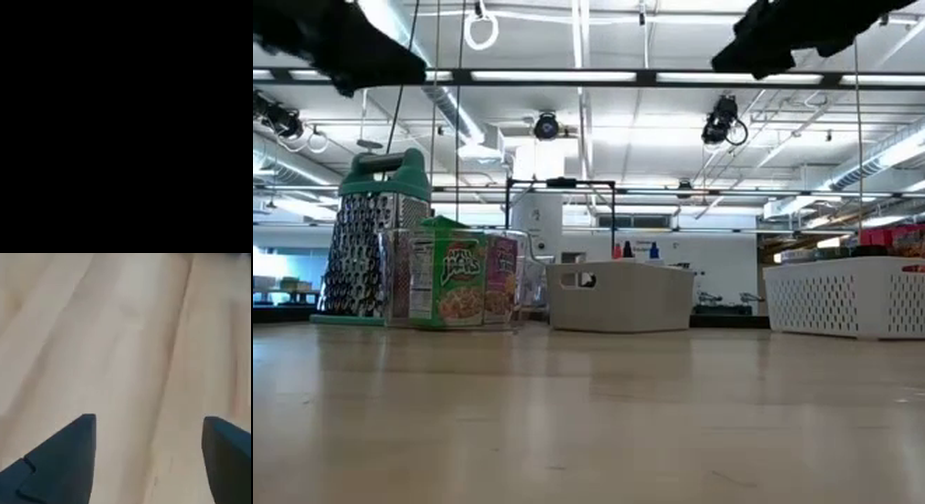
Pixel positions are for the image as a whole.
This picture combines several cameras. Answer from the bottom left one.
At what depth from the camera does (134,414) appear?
35.5cm

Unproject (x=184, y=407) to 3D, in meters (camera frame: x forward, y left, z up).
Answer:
(0.372, -0.060, -0.029)

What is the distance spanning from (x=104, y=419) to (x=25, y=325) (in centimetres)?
14.2

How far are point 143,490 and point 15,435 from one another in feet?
0.396

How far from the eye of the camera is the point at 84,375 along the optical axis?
0.371 metres

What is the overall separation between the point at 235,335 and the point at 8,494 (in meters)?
0.426

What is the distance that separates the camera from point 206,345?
1.410 ft

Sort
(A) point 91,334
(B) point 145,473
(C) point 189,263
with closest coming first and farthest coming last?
(B) point 145,473 → (A) point 91,334 → (C) point 189,263

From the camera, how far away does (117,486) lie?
310 mm

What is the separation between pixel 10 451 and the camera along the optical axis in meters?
0.309

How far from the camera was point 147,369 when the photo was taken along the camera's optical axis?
0.391 m

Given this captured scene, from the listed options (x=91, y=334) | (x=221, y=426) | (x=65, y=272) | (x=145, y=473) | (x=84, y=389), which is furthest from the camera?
(x=65, y=272)

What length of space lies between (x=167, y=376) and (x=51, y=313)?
0.151m

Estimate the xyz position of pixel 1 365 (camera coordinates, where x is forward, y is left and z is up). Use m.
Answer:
(0.359, 0.124, 0.013)

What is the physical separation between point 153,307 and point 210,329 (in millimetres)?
77

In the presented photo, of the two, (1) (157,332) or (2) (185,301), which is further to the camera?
(2) (185,301)

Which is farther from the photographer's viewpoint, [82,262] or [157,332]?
[82,262]

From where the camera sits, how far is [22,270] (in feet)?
1.463

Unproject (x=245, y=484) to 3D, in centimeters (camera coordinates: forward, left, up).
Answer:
(7.8, -2.6, -2.3)

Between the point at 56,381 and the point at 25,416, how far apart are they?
4.9 cm

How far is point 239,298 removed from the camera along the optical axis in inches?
19.46

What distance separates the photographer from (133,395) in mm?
368

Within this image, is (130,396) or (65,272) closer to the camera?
(130,396)
